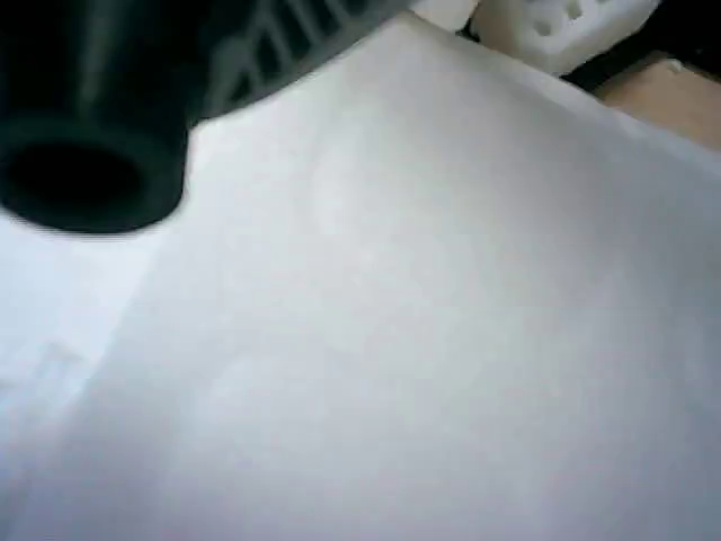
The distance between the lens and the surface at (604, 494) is 24.6 centimetres.
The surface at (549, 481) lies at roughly 24.3 centimetres from the camera.
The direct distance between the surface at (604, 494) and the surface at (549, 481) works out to 2.8 centimetres.
